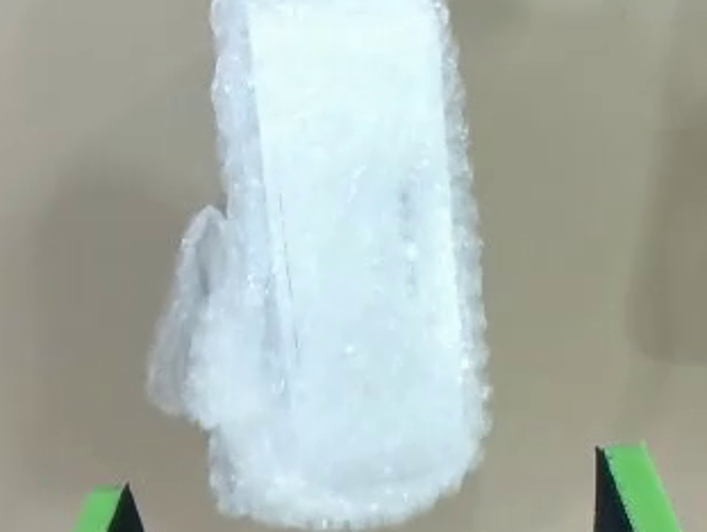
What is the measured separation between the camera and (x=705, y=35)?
0.262 m

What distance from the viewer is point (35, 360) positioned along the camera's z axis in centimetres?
30.1

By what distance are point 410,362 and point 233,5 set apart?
10.1cm

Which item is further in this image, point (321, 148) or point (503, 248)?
point (503, 248)

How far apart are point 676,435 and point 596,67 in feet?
0.465

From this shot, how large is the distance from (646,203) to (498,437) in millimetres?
101

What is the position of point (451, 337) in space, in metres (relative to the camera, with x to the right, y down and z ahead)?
(0.025, 0.018, 0.211)

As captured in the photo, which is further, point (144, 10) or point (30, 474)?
point (30, 474)

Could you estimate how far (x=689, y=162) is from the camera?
27.3 centimetres

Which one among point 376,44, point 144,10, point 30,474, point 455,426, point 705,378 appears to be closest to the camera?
point 376,44

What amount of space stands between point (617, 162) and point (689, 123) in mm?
30

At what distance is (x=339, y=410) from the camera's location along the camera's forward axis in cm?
21.1

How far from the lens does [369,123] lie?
0.195 meters

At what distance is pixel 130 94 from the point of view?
276 millimetres

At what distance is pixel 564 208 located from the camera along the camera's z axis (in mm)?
279

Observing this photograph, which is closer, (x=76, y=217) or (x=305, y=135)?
(x=305, y=135)

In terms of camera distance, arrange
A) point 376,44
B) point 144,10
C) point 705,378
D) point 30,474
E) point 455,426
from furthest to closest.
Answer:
point 30,474, point 705,378, point 144,10, point 455,426, point 376,44

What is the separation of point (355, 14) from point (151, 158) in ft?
0.385

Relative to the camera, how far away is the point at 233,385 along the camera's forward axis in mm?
214

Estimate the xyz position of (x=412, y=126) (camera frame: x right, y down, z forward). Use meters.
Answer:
(0.014, -0.034, 0.198)

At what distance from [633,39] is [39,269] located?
0.746 feet

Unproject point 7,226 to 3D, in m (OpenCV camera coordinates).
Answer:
(-0.128, -0.014, 0.289)

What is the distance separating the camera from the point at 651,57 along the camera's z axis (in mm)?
265
